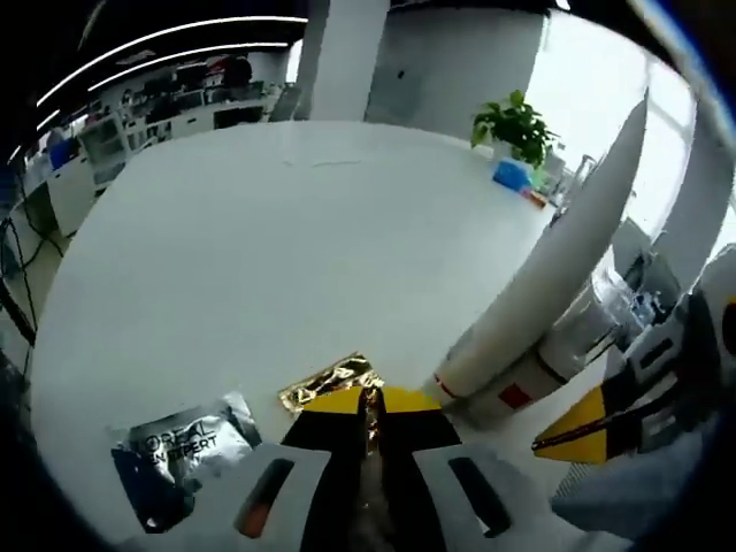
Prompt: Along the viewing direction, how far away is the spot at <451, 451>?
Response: 5.2 cm

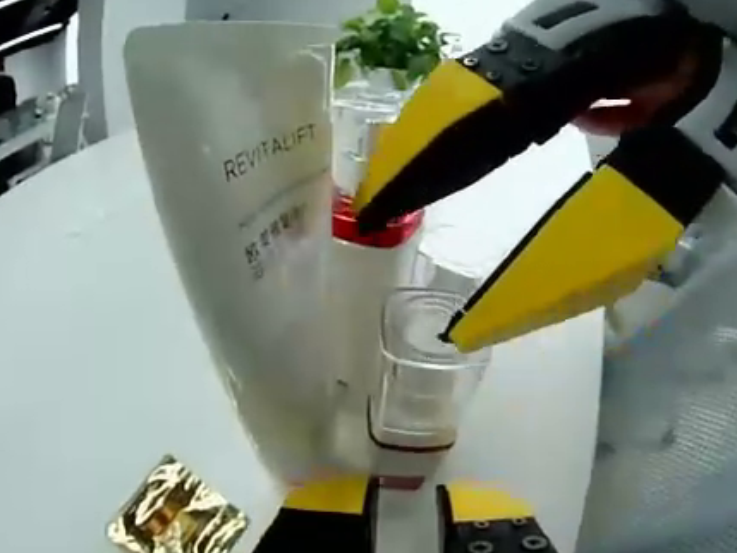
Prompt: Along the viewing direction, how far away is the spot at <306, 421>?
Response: 11.7 cm

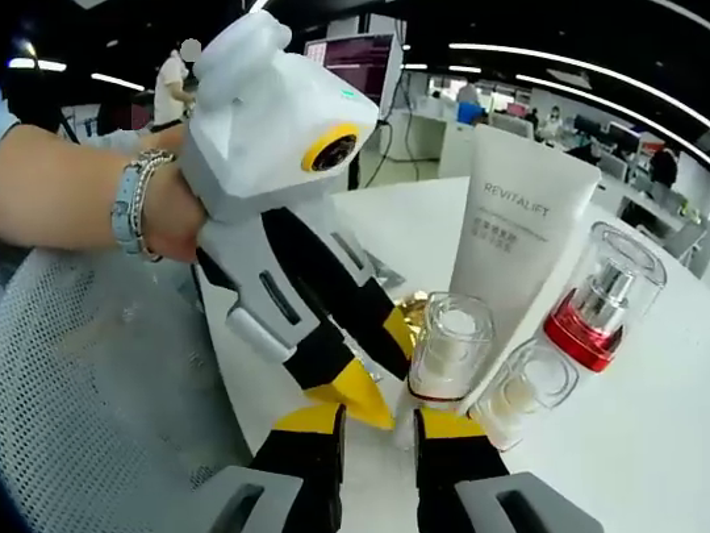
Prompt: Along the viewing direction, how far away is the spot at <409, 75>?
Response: 413.9 cm

